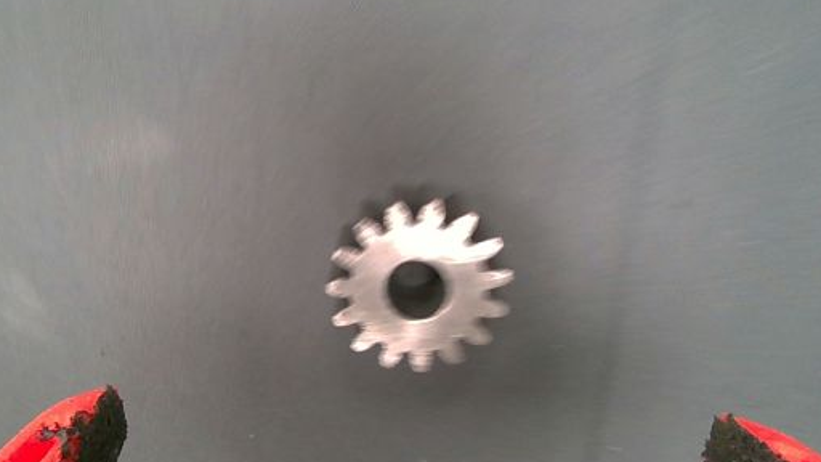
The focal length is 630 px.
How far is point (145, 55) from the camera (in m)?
0.152
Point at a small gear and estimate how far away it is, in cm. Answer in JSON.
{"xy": [430, 247], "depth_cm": 13.9}
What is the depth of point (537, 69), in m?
0.150
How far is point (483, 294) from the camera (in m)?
0.142
